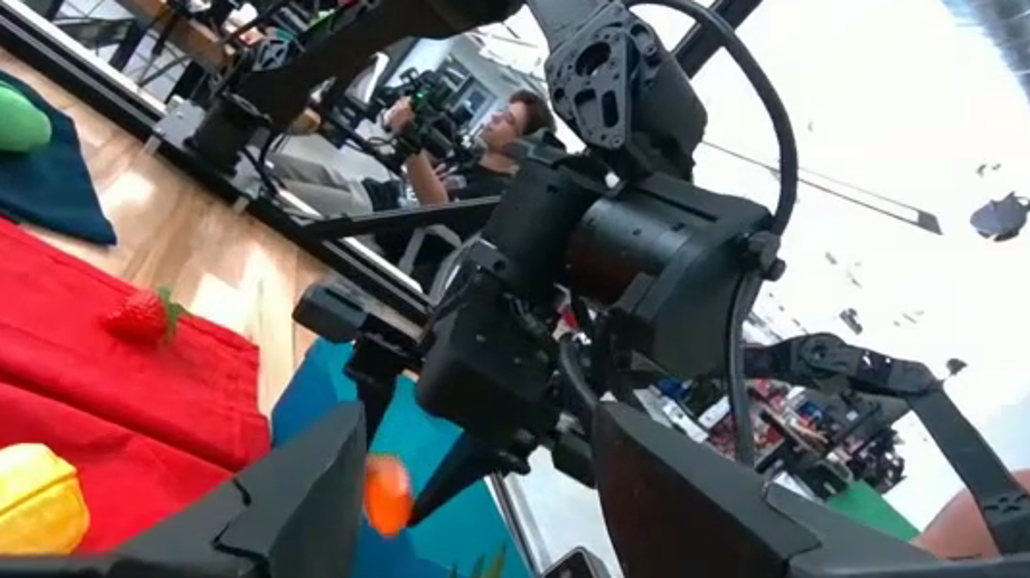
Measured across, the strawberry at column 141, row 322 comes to 3.6 cm.
